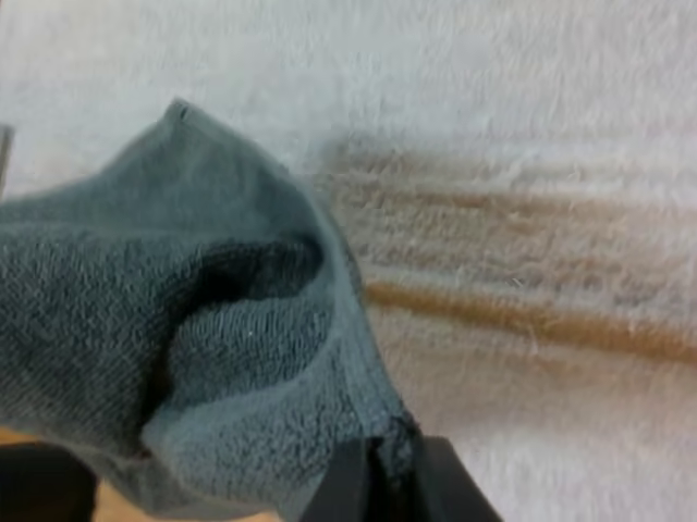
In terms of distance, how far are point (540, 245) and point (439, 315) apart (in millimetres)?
73

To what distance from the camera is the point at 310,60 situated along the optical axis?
460mm

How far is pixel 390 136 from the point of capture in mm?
429

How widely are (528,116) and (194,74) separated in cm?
26.5

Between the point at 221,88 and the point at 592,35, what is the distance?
26.4 centimetres

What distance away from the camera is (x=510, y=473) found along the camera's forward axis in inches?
14.52

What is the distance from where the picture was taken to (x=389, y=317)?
416 millimetres

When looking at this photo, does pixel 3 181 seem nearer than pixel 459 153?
No

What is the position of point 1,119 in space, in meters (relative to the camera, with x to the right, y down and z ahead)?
(-0.331, -0.143, 0.623)

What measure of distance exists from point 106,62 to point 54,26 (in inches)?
3.55

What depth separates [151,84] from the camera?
524mm

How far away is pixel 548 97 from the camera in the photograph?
14.98 inches

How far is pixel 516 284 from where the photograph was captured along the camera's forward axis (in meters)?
0.380

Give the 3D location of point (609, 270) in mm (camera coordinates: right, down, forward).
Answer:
(136, -1, 358)

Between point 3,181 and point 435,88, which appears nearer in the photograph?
point 435,88

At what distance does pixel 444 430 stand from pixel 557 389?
70 mm

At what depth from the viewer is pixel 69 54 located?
0.580 metres

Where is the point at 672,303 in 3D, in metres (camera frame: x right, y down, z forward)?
(0.162, 0.017, 0.342)

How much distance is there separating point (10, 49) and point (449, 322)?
1.671 ft

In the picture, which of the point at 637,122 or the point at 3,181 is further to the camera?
the point at 3,181

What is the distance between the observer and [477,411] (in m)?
0.382
